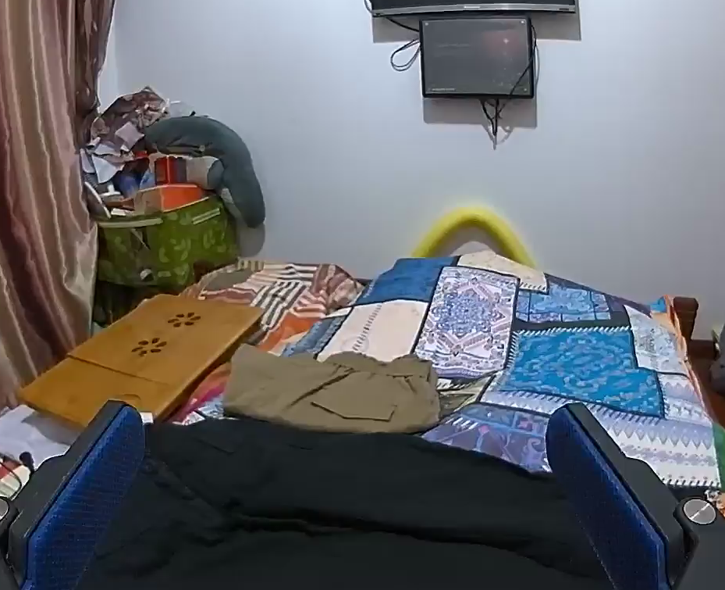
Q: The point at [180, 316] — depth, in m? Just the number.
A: 1.092
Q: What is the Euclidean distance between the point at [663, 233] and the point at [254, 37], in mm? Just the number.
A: 1776
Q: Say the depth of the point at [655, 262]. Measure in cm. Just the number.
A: 157.0
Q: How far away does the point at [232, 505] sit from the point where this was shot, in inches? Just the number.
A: 17.8
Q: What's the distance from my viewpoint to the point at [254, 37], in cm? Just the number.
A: 175.5
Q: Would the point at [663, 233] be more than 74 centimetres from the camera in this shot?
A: yes
